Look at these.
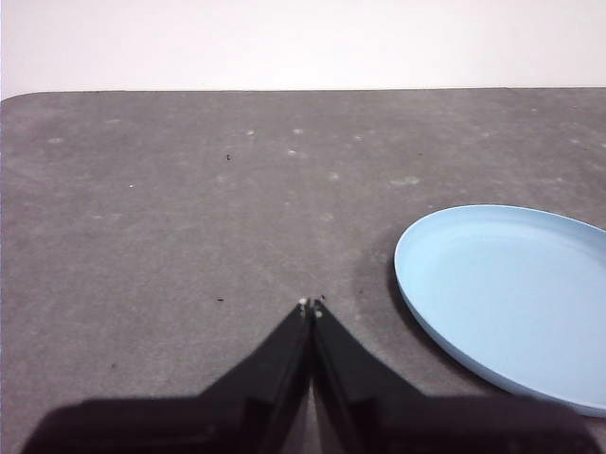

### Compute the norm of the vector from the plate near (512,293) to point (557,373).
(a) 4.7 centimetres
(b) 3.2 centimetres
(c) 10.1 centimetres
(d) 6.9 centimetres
d

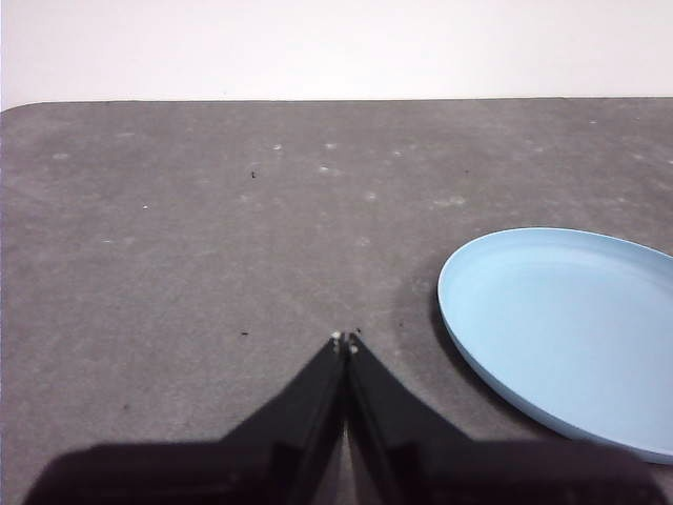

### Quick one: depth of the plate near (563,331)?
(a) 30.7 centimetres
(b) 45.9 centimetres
a

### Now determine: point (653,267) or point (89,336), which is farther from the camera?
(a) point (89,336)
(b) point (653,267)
b

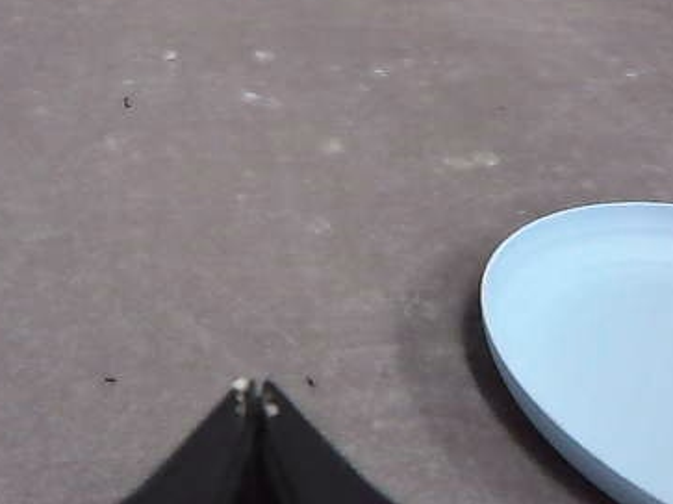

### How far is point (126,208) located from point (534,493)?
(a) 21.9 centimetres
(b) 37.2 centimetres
a

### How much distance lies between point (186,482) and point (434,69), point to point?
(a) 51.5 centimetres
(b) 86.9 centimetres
a

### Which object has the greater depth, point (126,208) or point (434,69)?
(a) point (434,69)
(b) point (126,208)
a

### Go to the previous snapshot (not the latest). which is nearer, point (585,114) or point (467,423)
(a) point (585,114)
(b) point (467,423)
b

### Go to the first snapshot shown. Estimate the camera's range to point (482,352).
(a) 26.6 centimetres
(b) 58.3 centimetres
a

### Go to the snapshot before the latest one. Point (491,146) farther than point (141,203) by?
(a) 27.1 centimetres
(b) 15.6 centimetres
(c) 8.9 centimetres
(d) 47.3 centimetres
b

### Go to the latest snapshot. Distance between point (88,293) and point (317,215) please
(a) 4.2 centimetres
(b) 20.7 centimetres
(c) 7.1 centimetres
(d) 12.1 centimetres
d

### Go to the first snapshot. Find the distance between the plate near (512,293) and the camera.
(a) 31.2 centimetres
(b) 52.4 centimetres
a

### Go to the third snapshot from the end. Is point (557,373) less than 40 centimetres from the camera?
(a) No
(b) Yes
b

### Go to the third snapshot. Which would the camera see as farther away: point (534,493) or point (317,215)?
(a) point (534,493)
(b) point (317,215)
b

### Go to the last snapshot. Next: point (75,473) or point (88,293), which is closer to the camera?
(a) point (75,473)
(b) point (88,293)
a

